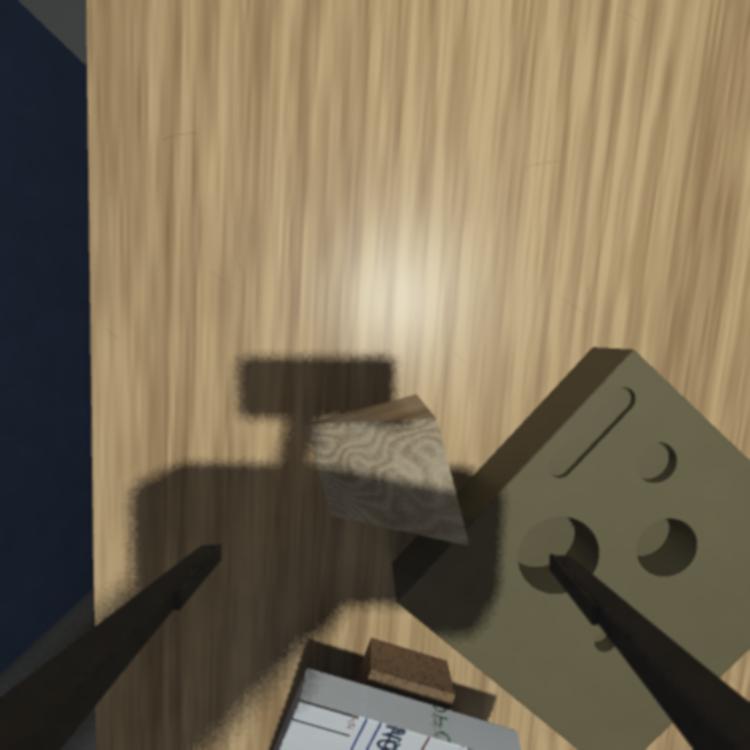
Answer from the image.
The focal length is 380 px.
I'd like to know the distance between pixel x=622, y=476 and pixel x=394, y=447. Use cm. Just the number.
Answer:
11.6
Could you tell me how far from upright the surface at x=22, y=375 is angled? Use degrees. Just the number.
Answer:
0
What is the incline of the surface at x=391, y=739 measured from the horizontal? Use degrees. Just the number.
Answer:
12
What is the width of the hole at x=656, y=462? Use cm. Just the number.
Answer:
2.1
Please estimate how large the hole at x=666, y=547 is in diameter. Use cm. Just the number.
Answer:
3.1
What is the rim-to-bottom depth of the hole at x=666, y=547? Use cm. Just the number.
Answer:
1.9
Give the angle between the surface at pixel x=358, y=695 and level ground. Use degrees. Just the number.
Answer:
78
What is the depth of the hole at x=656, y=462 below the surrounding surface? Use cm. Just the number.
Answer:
0.5
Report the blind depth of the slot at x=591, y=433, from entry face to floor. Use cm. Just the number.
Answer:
0.4
